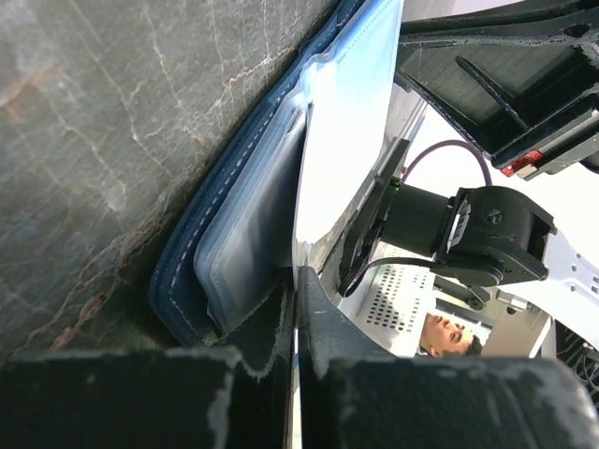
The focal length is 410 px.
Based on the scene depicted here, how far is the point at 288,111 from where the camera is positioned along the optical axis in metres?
0.111

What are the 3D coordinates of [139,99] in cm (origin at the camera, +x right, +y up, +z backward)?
(-2.6, 2.1, -6.7)

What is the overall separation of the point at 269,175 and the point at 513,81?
15.2cm

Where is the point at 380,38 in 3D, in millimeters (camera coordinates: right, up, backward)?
(31, 70, -152)

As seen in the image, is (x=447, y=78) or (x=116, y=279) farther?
(x=447, y=78)

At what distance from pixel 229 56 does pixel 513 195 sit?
336 millimetres

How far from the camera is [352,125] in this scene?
0.169 meters

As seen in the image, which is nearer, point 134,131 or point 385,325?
point 134,131

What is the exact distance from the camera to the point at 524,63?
18.4 centimetres

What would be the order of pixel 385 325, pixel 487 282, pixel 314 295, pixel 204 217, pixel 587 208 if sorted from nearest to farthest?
pixel 204 217
pixel 314 295
pixel 487 282
pixel 587 208
pixel 385 325

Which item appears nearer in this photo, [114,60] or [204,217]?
[114,60]

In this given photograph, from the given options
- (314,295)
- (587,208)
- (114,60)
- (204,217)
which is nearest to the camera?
(114,60)

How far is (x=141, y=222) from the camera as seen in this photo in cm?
7.9

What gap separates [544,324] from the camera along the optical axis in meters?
0.959

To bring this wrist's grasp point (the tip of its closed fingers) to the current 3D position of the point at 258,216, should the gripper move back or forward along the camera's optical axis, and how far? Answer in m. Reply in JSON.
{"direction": "back", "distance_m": 0.044}

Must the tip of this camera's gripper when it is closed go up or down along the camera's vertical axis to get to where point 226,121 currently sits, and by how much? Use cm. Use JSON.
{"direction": "up", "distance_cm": 4.3}

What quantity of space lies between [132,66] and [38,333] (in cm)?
4.5

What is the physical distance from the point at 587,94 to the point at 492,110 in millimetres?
40

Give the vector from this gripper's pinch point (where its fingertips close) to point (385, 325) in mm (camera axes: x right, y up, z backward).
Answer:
(147, -154, -539)

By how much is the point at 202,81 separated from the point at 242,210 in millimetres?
30

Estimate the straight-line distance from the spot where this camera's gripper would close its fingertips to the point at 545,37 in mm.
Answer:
144

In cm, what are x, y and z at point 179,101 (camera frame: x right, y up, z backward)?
(-2.3, 2.3, -7.6)

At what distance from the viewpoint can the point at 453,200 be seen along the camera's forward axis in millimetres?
397

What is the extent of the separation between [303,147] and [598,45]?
13.8 cm

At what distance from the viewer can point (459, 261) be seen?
1.162ft

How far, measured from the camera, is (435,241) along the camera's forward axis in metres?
0.374

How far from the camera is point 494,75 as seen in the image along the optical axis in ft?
0.629
